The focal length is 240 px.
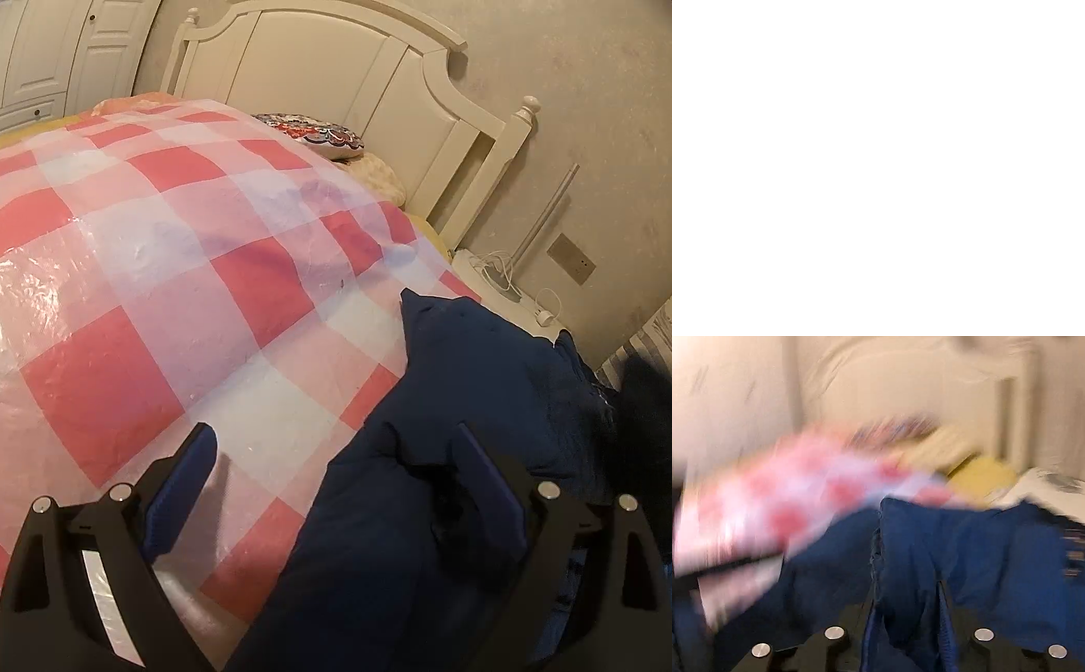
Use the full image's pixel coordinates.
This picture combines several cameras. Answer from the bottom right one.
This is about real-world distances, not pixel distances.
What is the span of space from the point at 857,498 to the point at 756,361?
208.0 centimetres

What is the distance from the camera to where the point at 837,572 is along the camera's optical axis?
0.236m

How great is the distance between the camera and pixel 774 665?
6.3 cm

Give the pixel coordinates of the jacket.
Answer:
(987, 552)

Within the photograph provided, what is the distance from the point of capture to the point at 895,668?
14.3 centimetres

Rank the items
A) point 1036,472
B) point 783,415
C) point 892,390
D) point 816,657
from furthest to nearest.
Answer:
point 783,415 > point 892,390 > point 1036,472 > point 816,657

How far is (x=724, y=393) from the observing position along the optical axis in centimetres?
160.2

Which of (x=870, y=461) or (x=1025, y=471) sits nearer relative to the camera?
(x=870, y=461)

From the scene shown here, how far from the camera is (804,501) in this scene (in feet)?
1.287

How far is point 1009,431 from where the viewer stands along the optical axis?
0.865 m

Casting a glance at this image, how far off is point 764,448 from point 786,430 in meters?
0.269

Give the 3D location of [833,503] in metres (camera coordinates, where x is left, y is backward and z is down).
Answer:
(0.074, -0.400, -0.001)

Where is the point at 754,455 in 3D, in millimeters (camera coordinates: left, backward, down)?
(1155, -2009, -466)

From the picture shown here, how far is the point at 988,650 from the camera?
0.062 meters

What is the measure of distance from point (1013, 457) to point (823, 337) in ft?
5.120

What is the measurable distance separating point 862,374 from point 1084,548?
1435 millimetres

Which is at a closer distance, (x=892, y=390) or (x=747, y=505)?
(x=747, y=505)

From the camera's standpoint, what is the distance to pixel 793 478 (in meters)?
0.428
